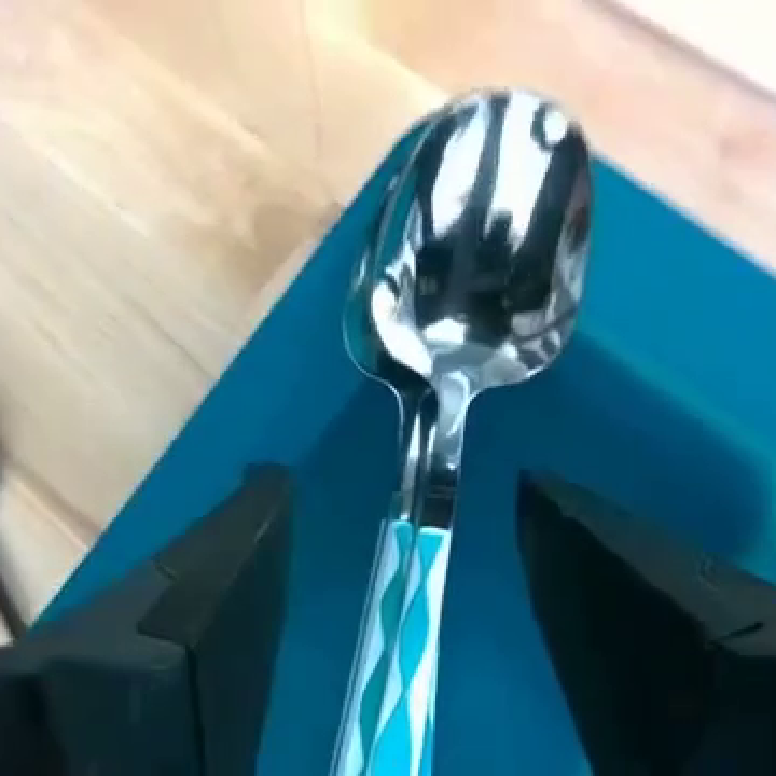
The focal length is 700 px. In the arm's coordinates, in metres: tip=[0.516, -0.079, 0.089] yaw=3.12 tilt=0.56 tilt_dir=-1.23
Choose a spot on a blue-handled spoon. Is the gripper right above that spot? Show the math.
Blue-handled spoon: pixel (449, 302)
Going straight down, the gripper lands at: (441, 503)
Error right in the image ~ 0.003 m
Error up in the image ~ 0.036 m
Image right, in the arm's axes = (cos(yaw), sin(yaw)) = (cos(3.12), sin(3.12)) = (-1.000, 0.022)
Image up, in the arm's axes = (-sin(yaw), cos(yaw)) = (-0.022, -1.000)
Move = error right * image right + error up * image up = 0.003 * (-1.000, 0.022) + 0.036 * (-0.022, -1.000) = (-0.004, -0.036) m
New position = tip + move = (0.516, -0.079) + (-0.004, -0.036) = (0.512, -0.115) m
Distance to move = sqrt((-0.004)**2 + (-0.036)**2) = 0.036 m
Lined up (within 0.02 m)? 0.036 >= 0.02, so no
